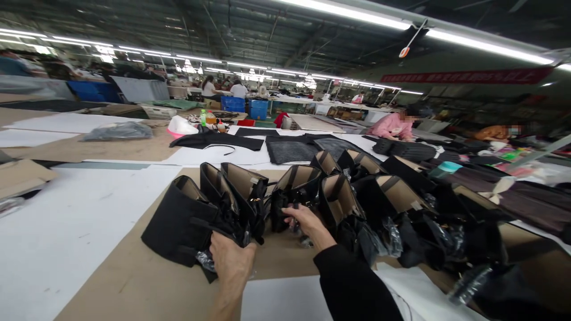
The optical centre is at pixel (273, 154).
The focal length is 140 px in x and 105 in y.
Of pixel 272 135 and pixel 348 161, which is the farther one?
pixel 272 135

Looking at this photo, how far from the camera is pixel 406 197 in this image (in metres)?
0.516

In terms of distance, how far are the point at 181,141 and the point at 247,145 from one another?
17.93 inches

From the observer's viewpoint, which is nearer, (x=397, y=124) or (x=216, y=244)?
(x=216, y=244)

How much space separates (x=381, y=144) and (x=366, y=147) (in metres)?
0.153

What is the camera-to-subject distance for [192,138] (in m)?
1.006

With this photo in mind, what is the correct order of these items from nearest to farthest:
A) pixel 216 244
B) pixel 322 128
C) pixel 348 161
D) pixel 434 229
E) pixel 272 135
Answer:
pixel 216 244
pixel 434 229
pixel 348 161
pixel 272 135
pixel 322 128

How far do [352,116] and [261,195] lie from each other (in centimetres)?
849.0

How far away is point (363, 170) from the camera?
0.630 m

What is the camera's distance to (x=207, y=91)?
4.284 m

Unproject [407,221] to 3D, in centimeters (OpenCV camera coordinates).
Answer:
(39.1, 26.1, 40.4)

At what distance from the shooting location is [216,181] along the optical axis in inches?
18.68

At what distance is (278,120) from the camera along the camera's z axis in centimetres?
255.3

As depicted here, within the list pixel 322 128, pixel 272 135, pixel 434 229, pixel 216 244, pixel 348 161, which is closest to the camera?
pixel 216 244

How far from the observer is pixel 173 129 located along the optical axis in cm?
107.0

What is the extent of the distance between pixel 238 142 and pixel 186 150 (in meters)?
0.371

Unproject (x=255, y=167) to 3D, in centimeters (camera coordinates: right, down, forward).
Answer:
(-11.2, 9.8, 83.9)

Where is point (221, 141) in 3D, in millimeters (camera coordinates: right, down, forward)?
(-426, -146, 1116)

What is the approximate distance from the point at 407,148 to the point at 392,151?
12.5 cm

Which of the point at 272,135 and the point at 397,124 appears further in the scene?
the point at 397,124

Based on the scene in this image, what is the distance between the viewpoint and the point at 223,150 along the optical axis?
0.979 m

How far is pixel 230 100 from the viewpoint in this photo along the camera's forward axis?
145.02 inches

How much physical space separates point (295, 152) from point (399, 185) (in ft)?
2.075
